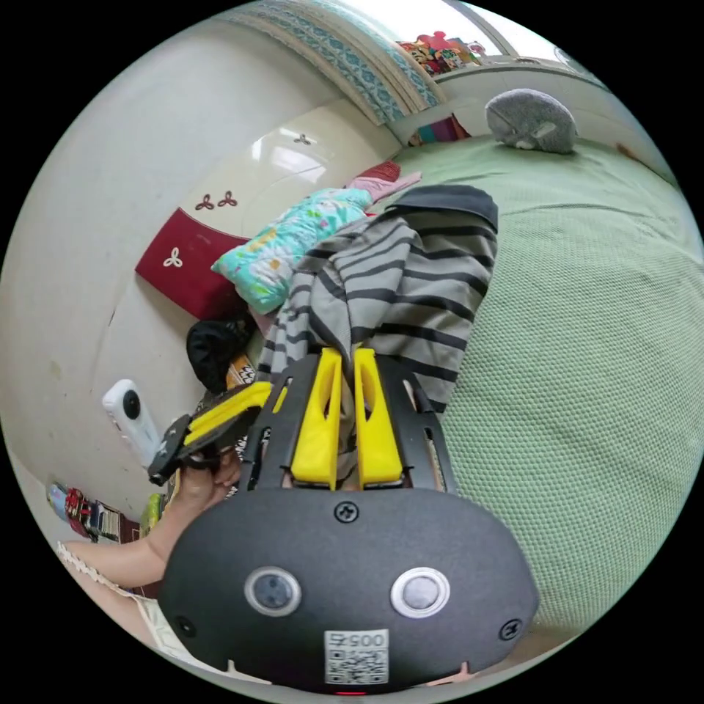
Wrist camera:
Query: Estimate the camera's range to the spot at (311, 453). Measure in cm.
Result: 6.6 cm
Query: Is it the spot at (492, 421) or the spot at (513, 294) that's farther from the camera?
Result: the spot at (513, 294)
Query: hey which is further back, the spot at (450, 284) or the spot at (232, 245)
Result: the spot at (232, 245)
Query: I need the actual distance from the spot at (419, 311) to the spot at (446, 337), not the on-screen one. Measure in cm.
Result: 3.7 cm
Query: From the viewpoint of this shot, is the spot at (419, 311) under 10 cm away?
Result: no
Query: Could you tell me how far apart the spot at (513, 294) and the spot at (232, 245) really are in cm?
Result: 88.3 cm
